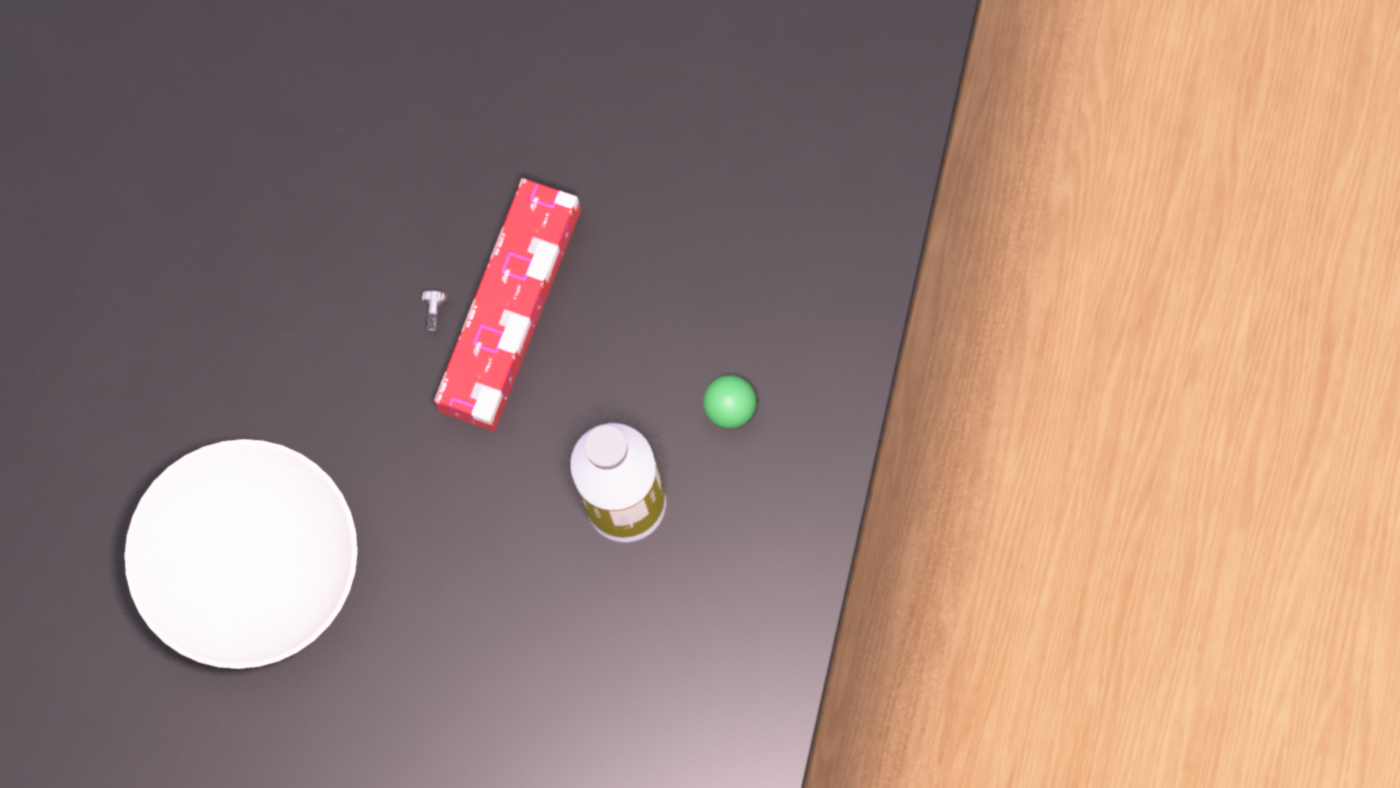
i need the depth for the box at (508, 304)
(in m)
4.07 meters

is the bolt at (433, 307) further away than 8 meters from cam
nope

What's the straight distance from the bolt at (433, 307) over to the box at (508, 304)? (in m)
0.06 meters

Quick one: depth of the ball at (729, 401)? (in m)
4.04 meters

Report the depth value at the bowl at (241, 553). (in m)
4.08 meters

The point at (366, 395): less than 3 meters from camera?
nope

